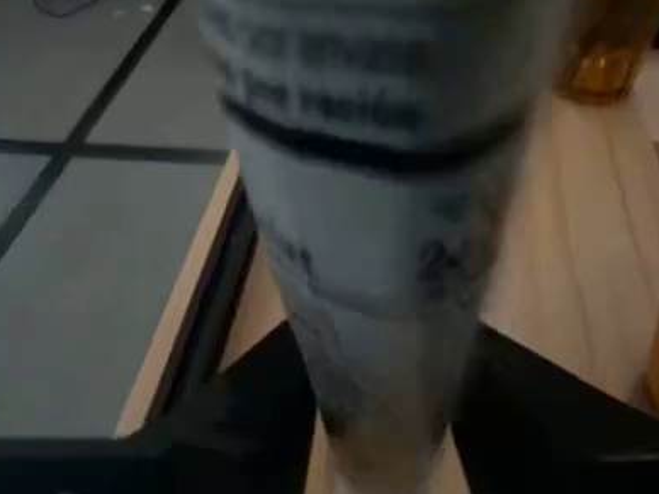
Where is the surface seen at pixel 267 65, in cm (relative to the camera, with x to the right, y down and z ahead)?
(-0.5, -1.3, 4.0)

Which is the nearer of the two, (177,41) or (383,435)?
(383,435)

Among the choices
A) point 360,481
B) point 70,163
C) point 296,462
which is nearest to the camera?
point 296,462

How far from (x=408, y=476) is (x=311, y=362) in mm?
40

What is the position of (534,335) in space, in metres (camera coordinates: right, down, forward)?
(0.104, 0.045, 0.278)

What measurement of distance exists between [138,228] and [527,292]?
133.7 centimetres

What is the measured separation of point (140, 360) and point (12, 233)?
23.67 inches

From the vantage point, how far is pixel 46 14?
2279mm

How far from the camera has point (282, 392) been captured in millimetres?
71

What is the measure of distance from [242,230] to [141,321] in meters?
1.051

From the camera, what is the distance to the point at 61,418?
1145 millimetres

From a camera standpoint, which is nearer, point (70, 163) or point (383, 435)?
point (383, 435)

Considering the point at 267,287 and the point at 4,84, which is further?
the point at 4,84

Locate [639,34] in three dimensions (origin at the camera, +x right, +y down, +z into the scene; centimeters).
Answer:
(20.6, -14.1, 35.9)

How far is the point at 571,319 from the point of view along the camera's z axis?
0.924ft

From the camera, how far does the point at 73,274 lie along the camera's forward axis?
1.391m

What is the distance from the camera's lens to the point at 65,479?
0.114 feet

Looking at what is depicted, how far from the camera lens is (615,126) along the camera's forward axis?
37.4cm

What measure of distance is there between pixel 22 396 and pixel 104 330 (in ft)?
0.689

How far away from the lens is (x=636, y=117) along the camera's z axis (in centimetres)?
37.7

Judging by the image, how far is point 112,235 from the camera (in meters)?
1.467

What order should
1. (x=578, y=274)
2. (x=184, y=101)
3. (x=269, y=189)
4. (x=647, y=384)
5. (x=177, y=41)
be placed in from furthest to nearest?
(x=177, y=41) → (x=184, y=101) → (x=578, y=274) → (x=647, y=384) → (x=269, y=189)

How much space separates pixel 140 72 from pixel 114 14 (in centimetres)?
48.1
